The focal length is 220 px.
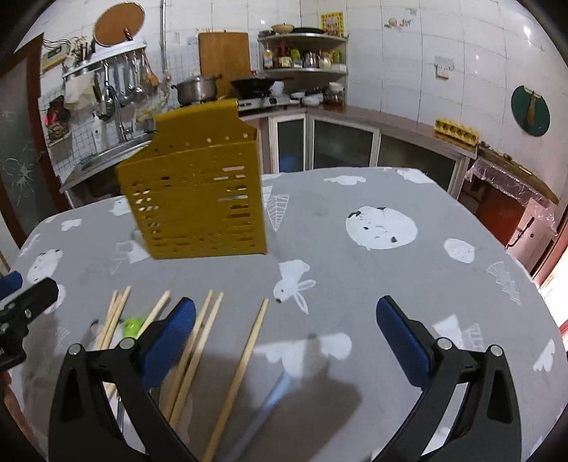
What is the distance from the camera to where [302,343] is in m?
0.166

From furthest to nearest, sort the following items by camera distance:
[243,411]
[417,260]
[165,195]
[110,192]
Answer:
[110,192] → [417,260] → [165,195] → [243,411]

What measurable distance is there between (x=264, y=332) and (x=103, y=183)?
43.05 inches

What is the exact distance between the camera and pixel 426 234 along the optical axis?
26.7cm

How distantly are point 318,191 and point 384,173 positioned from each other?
6.80 inches

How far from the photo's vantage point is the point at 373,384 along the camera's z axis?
131 mm

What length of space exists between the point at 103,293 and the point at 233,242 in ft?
0.610

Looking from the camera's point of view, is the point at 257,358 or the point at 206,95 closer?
the point at 257,358

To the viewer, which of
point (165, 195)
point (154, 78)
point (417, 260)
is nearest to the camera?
point (165, 195)

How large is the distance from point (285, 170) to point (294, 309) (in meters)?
1.398

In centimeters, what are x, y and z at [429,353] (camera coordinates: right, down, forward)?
(5.2, 4.3, 5.7)

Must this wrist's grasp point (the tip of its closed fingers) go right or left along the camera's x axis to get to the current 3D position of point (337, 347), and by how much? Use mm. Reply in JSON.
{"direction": "right", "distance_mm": 42}

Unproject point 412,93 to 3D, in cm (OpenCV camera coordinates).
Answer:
(94.1, -102.6, 116.0)

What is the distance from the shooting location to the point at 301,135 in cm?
141.2

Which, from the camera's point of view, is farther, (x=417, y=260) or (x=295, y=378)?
(x=417, y=260)

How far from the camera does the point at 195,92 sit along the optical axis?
0.963m

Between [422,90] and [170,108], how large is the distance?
70.51 inches

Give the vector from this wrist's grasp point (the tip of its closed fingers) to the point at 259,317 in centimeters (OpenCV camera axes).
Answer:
(-2.4, 3.9, 5.7)

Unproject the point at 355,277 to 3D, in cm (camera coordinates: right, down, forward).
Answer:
(7.4, 4.7, 21.7)

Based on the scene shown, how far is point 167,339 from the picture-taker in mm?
74

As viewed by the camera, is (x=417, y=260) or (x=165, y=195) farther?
(x=417, y=260)

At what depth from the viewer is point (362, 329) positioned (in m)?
0.172

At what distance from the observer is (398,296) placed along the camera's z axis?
0.637 ft

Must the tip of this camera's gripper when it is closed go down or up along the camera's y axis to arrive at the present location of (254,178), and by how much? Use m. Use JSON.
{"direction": "up", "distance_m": 0.087}

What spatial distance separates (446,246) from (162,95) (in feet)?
5.409

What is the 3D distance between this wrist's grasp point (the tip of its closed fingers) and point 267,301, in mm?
77

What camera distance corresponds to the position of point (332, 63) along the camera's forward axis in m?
1.387
